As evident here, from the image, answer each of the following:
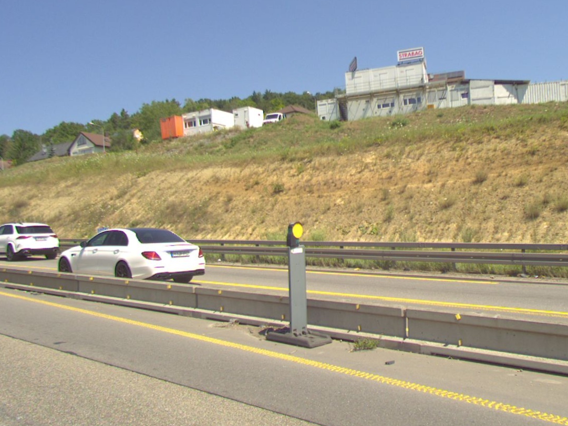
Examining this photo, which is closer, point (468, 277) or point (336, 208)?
point (468, 277)

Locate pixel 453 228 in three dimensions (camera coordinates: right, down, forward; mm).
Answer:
(6515, 559, 19560)

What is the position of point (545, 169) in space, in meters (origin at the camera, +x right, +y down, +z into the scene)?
(10.40, -1.67, 19.96)

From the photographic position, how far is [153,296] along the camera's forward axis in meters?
9.58

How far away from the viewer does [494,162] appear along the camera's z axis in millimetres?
22525

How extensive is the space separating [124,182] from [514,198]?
35.0 m

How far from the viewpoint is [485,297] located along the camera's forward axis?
10181 mm

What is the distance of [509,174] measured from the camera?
20986 mm

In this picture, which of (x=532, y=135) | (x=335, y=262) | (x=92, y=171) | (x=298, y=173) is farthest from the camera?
(x=92, y=171)

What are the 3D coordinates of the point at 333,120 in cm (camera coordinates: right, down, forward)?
(579, -1053, 6093)

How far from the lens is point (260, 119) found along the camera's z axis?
67.8 metres

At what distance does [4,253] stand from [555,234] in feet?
79.5

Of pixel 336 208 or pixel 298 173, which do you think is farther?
pixel 298 173

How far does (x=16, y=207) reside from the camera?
53.9m

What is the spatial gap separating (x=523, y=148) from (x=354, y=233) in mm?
8372

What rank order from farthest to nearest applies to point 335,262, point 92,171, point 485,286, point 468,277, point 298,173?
point 92,171
point 298,173
point 335,262
point 468,277
point 485,286

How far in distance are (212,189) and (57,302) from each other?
78.3 ft

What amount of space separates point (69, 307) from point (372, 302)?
230 inches

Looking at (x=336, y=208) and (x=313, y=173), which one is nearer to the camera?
(x=336, y=208)

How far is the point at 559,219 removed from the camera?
56.3ft

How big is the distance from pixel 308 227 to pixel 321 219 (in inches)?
29.8

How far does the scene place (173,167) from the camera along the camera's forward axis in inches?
1786

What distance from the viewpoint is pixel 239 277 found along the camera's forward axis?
16175 millimetres
